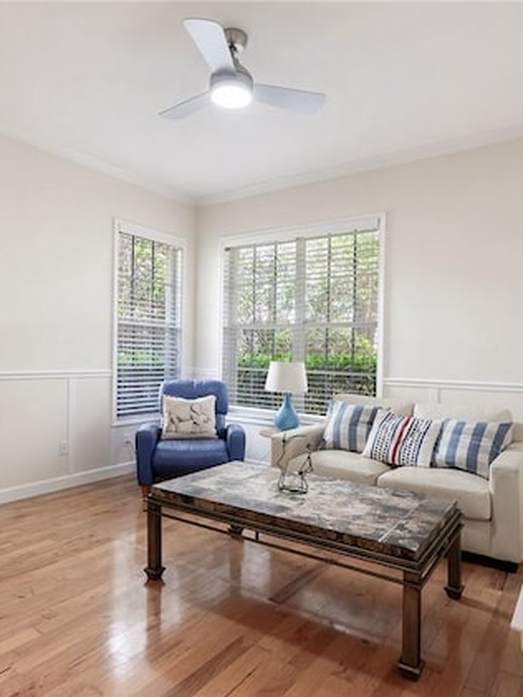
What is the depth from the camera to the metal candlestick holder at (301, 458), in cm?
244.1
